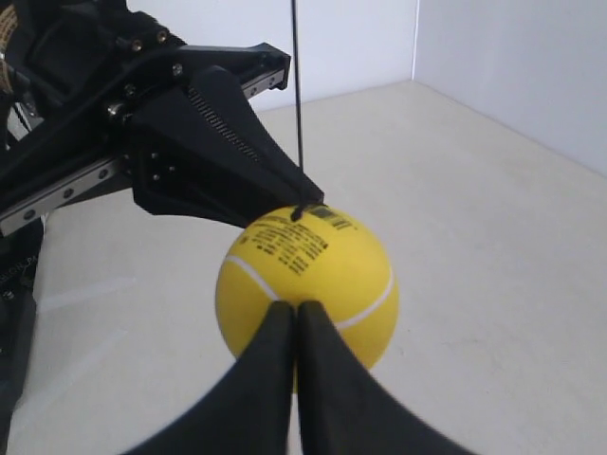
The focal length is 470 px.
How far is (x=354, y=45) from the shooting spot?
35.17 inches

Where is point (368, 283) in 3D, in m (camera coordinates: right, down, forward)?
(0.017, 0.020, 0.122)

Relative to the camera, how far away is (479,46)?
0.773m

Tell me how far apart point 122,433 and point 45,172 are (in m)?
0.262

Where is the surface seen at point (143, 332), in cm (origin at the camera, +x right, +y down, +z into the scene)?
(-14.7, 11.7, 43.7)

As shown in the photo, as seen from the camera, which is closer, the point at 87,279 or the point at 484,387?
the point at 484,387

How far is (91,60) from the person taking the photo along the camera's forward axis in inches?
7.33

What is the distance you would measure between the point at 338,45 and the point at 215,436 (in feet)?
2.910

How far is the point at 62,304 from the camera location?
47.5cm

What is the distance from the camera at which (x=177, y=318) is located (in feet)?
1.472

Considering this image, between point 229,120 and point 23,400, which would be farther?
point 23,400

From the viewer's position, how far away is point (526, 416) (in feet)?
1.126

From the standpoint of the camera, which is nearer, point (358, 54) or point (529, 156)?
point (529, 156)

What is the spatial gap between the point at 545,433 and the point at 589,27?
1.610 feet

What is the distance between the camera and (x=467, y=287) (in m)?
0.460

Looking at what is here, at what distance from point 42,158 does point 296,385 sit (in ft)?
0.409

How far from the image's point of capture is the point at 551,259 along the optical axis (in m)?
0.487

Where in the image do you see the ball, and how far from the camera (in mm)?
[308, 275], 117 mm
